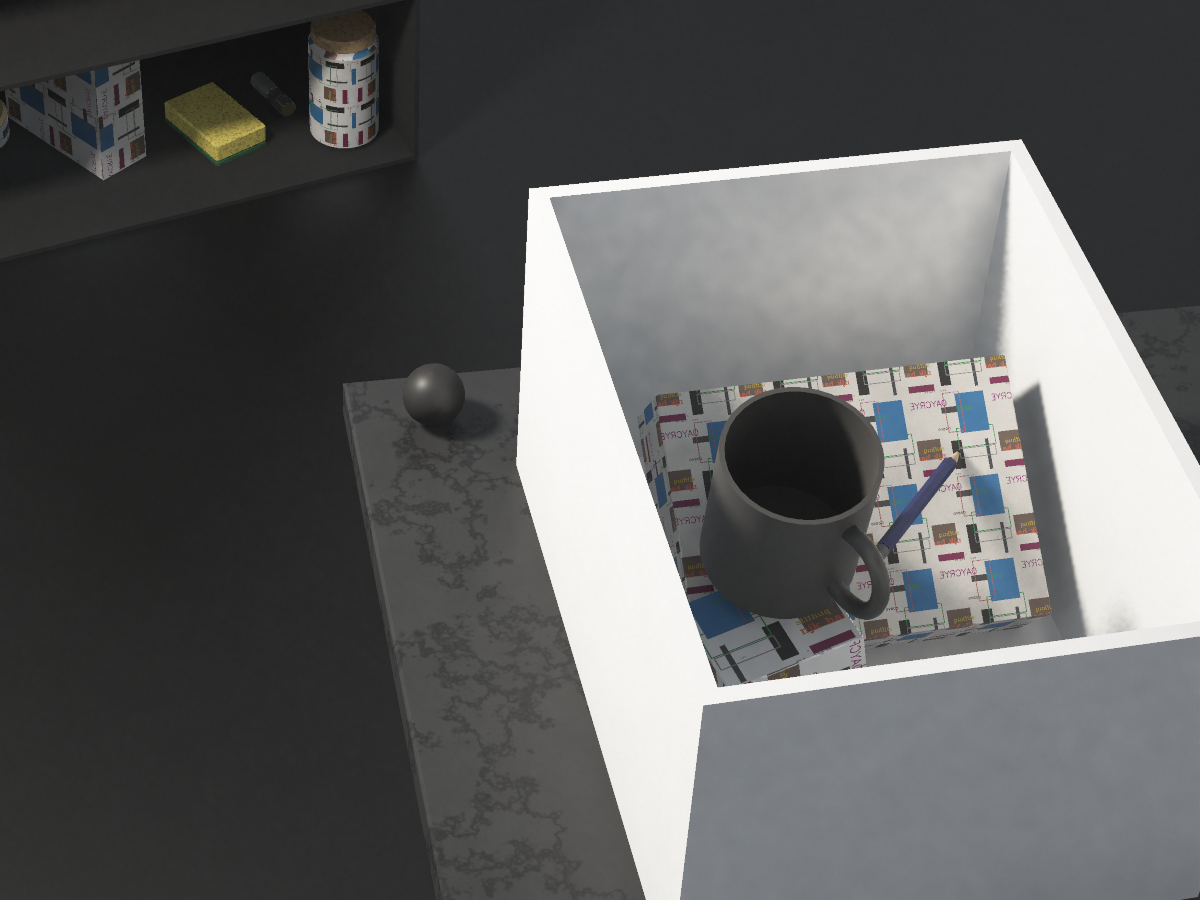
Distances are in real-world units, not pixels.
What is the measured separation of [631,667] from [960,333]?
39.2 centimetres

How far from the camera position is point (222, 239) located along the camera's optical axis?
287.8 centimetres

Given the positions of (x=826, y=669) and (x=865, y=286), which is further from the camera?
(x=865, y=286)

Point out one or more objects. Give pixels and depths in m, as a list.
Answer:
- ball [433, 394]: 1.761 m
- mug [801, 479]: 1.587 m

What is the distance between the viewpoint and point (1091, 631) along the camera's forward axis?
163.1 cm

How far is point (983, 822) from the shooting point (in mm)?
1454

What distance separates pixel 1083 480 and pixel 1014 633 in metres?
0.117

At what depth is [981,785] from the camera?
143.1 centimetres

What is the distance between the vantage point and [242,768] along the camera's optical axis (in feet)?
7.786

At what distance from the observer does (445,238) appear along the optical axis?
2898 mm

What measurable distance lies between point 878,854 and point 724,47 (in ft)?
6.044

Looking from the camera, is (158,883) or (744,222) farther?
(158,883)

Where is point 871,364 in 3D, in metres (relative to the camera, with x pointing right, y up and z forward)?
(0.170, 0.054, 1.764)

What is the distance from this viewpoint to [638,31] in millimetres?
3184

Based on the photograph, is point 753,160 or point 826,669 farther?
point 753,160

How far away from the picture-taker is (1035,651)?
1.374 m

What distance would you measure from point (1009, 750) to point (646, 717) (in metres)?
0.190

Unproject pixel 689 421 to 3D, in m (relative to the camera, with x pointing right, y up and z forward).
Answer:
(0.051, 0.016, 1.613)
